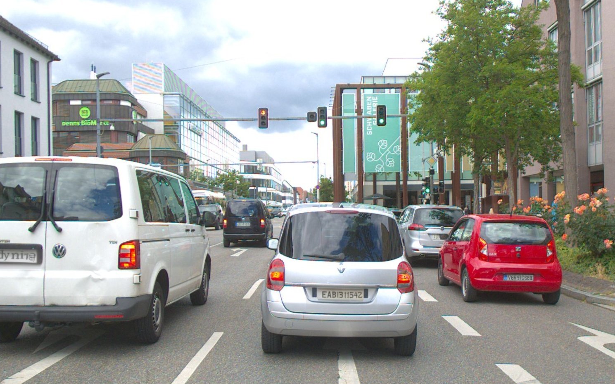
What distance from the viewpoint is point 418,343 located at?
685 cm

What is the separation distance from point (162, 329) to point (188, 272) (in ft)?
4.07

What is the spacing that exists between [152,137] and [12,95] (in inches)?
1503

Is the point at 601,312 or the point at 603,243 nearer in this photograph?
the point at 601,312

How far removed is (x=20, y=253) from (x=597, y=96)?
1209 inches

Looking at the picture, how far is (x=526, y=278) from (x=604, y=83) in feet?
71.7

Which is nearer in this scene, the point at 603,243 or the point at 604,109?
the point at 603,243

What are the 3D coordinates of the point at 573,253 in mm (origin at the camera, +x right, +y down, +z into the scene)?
(6714, 1478, 16518)

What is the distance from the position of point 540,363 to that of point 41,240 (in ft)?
16.7

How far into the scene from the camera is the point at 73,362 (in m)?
6.55

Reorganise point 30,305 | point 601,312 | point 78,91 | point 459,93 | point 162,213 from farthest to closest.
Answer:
1. point 78,91
2. point 459,93
3. point 601,312
4. point 162,213
5. point 30,305

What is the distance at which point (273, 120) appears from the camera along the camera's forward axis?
35.0 metres

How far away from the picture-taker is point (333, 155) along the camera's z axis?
7863cm

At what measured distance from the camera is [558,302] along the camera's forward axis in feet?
36.3

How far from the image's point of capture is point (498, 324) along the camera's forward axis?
8889 millimetres

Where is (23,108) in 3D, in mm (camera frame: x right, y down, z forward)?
(-15517, -4344, 37413)

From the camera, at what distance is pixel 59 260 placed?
6551 millimetres

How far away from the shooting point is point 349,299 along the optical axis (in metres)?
6.61

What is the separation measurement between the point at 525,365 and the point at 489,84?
1940 cm

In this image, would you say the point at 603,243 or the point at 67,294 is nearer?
the point at 67,294

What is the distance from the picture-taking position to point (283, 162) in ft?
215

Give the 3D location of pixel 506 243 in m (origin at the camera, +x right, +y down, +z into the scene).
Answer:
(3.31, 0.82, 10.92)

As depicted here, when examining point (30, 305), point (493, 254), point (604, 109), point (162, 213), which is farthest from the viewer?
point (604, 109)
